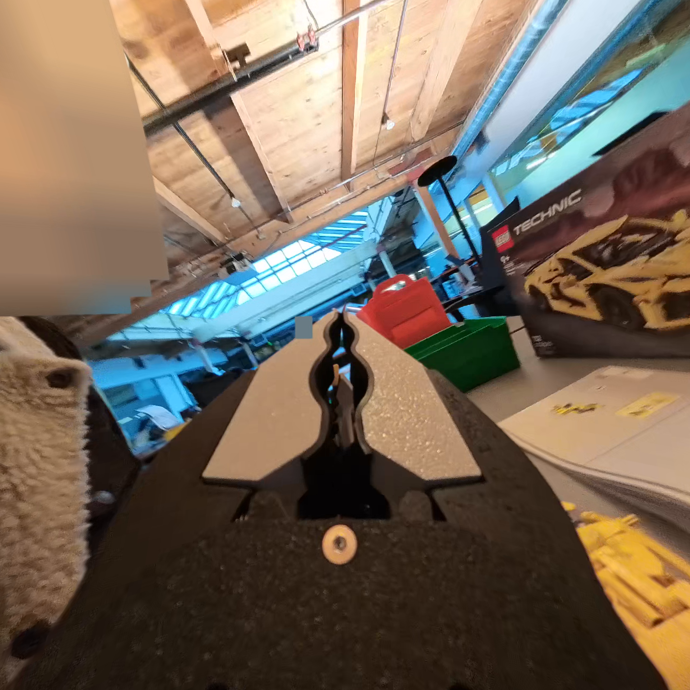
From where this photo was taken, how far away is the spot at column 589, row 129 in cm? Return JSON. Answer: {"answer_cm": 364.5}
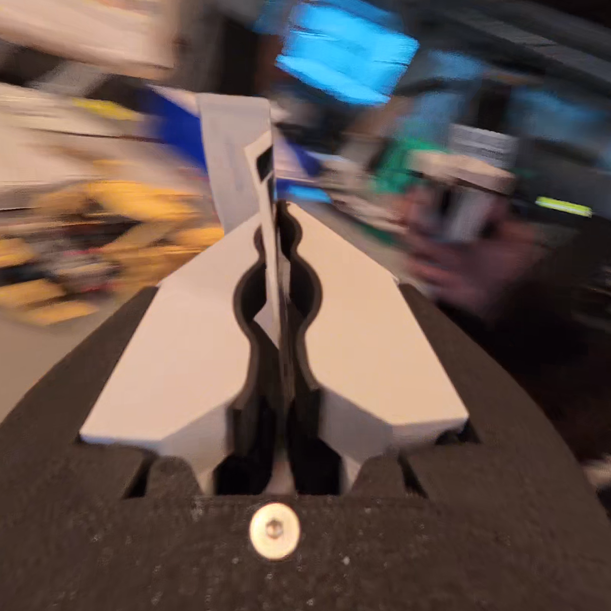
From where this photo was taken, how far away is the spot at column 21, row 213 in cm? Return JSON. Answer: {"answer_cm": 37.0}
